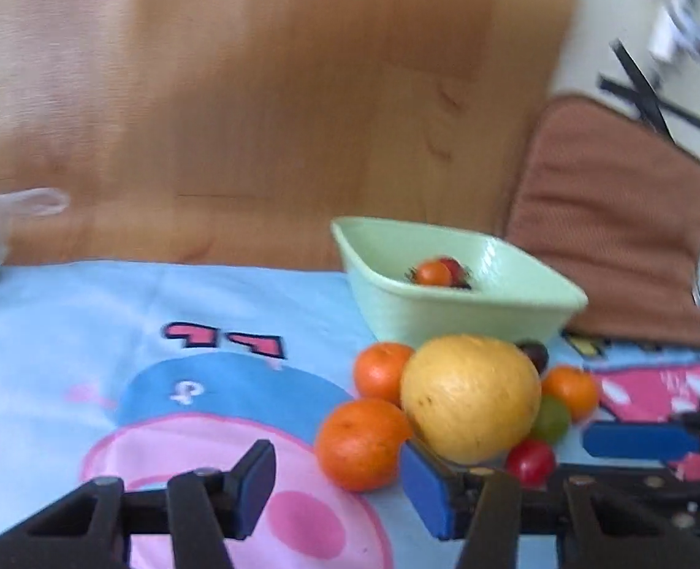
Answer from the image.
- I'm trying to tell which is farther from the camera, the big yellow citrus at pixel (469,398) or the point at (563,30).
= point at (563,30)
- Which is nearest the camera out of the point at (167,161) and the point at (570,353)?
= point at (570,353)
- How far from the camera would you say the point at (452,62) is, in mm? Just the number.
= 387
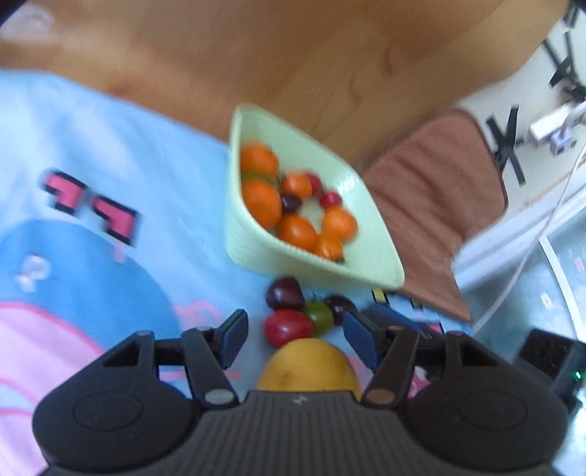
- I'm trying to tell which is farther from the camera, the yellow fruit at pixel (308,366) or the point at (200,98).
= point at (200,98)
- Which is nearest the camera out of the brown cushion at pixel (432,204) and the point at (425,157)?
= point at (425,157)
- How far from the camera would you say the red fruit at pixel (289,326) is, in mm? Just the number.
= 160
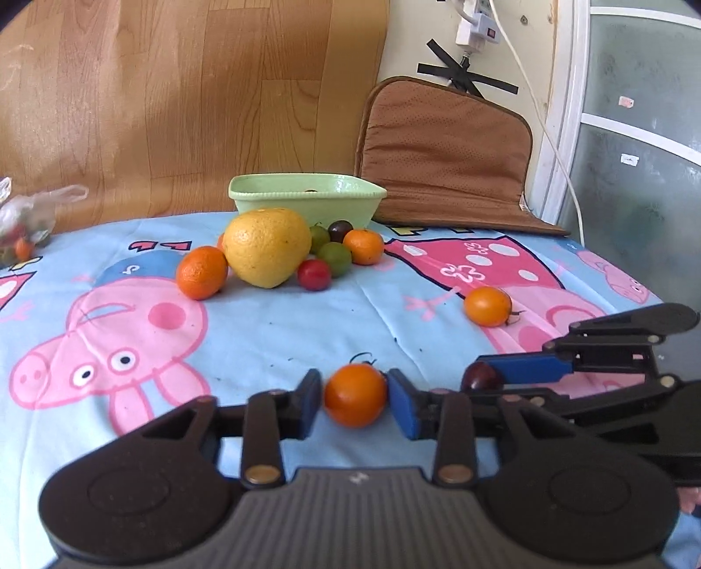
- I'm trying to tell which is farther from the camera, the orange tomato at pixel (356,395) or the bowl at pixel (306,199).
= bowl
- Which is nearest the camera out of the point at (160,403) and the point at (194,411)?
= point at (194,411)
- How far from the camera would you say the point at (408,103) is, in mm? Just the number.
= 454
